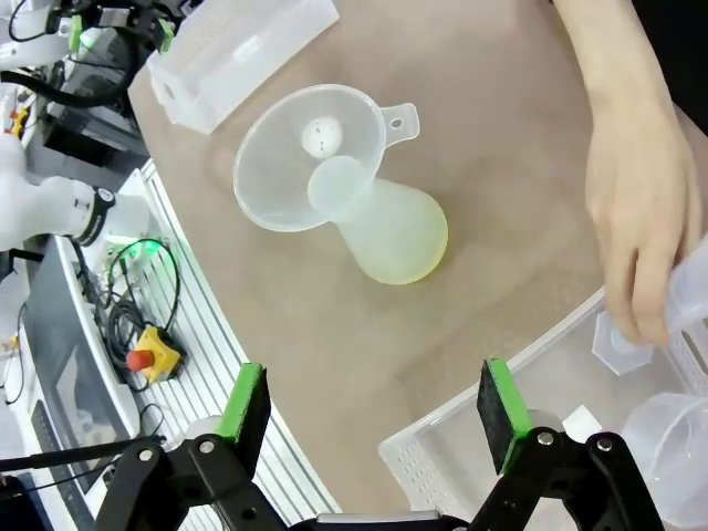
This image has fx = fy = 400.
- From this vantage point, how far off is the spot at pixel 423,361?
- 0.401 m.
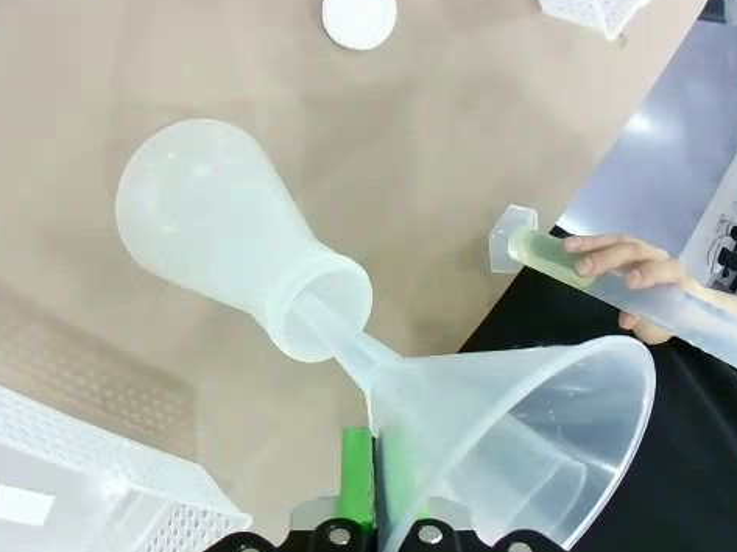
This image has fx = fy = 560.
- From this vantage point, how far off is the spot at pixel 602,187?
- 2.287 m.
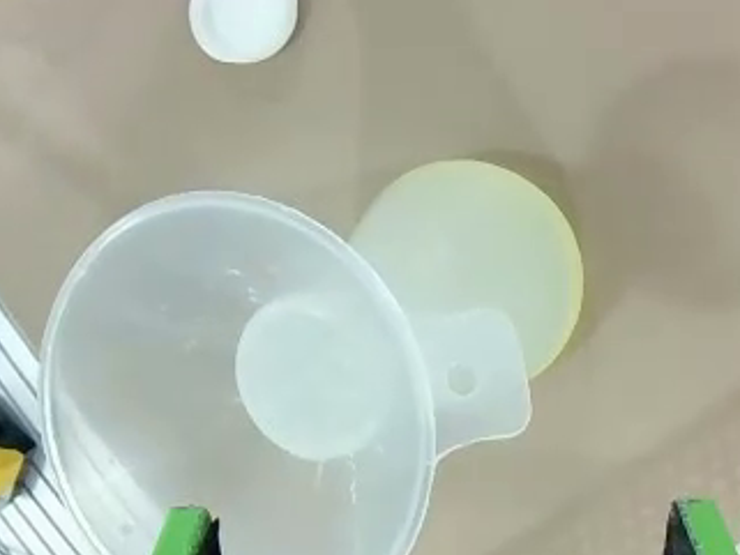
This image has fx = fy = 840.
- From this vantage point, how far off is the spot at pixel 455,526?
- 0.401 m.
